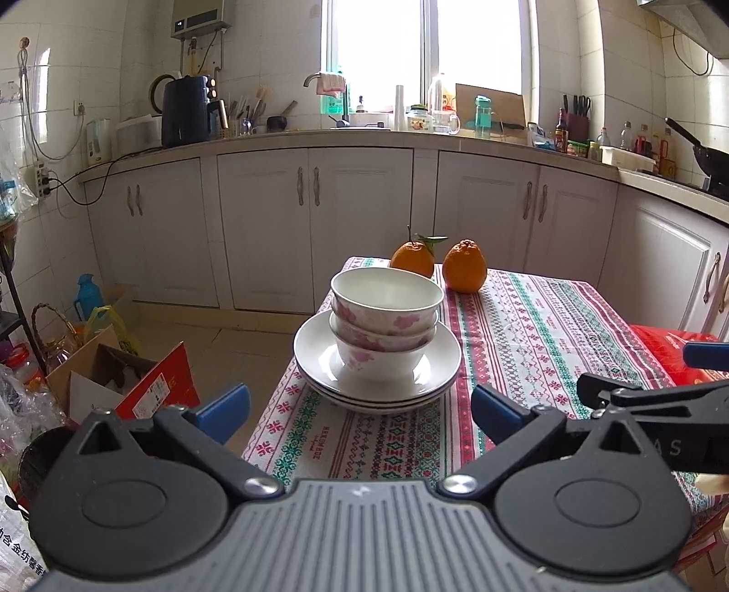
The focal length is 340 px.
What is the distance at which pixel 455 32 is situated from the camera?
1.282m

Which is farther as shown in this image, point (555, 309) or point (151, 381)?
point (151, 381)

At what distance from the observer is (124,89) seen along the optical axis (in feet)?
4.213

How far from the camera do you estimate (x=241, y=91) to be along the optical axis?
4.661 ft

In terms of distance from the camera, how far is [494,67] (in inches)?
52.79

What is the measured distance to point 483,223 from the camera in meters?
1.173

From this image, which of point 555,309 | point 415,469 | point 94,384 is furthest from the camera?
point 94,384

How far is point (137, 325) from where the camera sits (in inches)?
59.20

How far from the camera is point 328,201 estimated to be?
3.948 feet

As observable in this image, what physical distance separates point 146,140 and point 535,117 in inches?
74.44

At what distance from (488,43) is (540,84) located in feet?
1.132

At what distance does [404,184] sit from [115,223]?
4.496 feet

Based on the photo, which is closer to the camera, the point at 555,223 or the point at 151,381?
the point at 151,381

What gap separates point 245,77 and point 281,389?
170.8cm

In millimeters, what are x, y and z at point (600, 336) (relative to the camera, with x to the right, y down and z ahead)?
(404, 51, 469)

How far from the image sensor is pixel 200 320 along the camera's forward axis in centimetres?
150.5

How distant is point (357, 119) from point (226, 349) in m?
1.238

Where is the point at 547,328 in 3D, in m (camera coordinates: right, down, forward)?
(0.302, 0.036, 0.492)

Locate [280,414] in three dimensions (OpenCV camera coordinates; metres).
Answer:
(-0.082, 0.111, 0.330)

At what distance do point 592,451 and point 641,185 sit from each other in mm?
1257

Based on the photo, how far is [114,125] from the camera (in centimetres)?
120.1

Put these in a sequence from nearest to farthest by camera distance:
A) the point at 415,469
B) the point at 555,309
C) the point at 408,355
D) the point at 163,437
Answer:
the point at 163,437
the point at 415,469
the point at 408,355
the point at 555,309

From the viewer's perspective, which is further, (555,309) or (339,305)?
(555,309)
